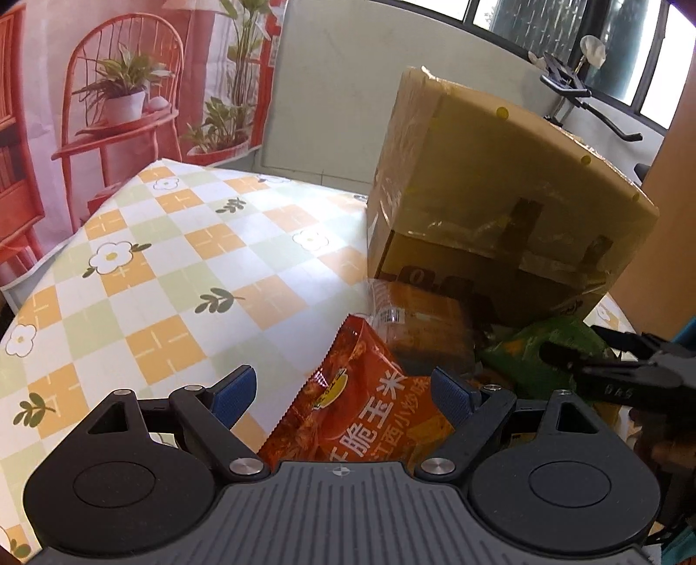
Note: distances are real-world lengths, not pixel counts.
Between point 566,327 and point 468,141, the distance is 7 in.
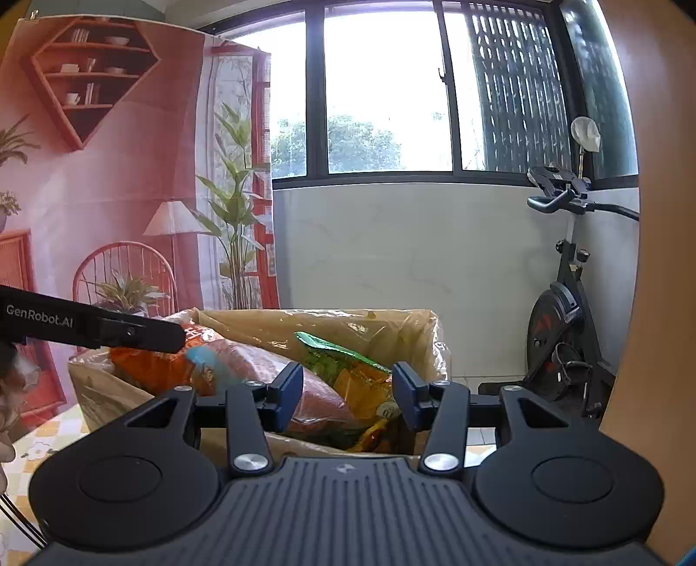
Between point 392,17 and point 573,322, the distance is 72 in.
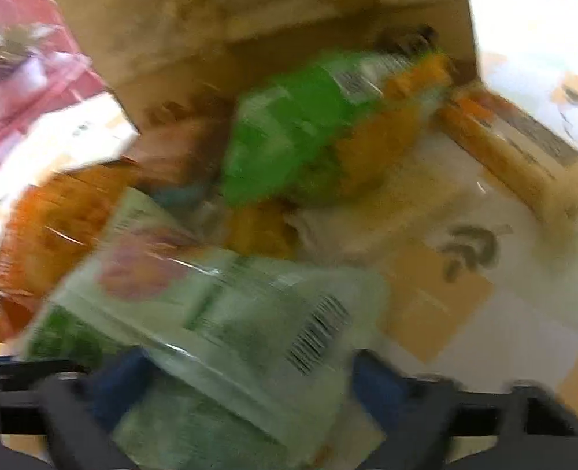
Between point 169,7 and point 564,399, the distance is 13 in.
